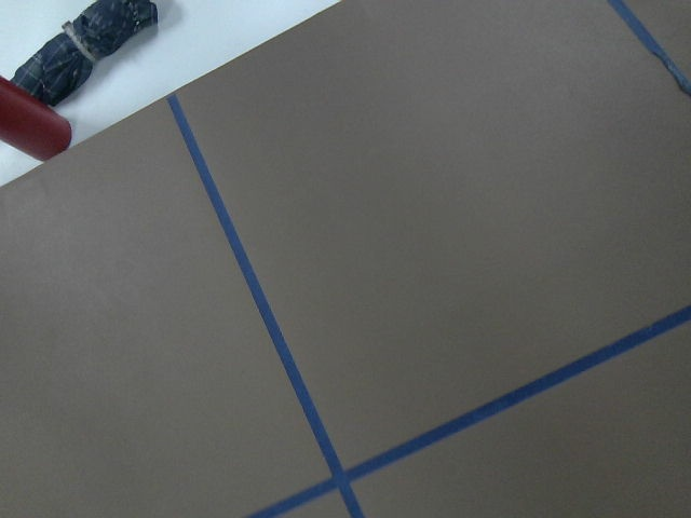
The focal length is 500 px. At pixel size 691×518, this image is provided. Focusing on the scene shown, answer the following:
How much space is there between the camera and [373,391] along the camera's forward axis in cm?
40.6

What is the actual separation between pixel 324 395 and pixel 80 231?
28.4 centimetres

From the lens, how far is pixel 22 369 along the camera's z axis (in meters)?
0.46

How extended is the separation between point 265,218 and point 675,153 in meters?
0.35

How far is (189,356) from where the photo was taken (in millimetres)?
438

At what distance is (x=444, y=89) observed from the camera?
452mm

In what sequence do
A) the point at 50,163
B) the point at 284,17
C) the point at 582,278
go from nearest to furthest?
1. the point at 582,278
2. the point at 50,163
3. the point at 284,17

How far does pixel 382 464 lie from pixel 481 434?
80 mm

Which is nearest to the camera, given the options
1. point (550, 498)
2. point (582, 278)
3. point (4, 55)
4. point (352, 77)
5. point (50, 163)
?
point (550, 498)

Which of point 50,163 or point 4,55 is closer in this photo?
point 50,163

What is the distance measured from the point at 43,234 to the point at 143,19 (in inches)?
11.31

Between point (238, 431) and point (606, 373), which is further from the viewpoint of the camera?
point (238, 431)

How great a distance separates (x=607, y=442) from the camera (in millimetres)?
370

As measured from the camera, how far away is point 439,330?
16.03 inches

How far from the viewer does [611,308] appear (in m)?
0.39

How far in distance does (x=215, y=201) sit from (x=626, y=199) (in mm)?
352

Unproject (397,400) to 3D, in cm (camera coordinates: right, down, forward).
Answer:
(4.1, 11.1, 40.1)

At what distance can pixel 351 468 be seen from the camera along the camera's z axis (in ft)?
1.30

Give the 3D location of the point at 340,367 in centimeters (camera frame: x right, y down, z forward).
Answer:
(-0.4, 8.7, 41.4)

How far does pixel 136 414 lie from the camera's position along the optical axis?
0.43 meters

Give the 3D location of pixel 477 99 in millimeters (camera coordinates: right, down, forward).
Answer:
(117, -144, 445)

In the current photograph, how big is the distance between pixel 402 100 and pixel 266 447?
32.3 cm

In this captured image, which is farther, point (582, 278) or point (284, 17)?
point (284, 17)
